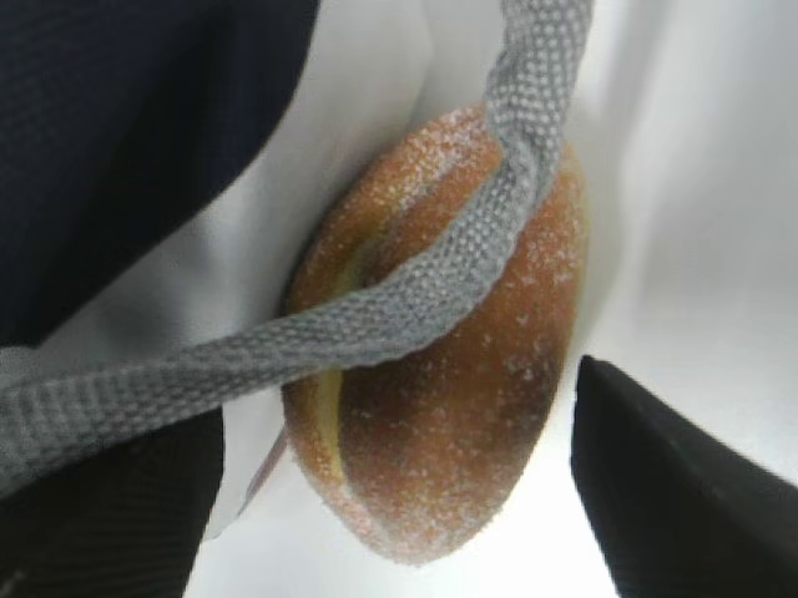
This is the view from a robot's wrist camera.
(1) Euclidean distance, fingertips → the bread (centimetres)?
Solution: 0.9 centimetres
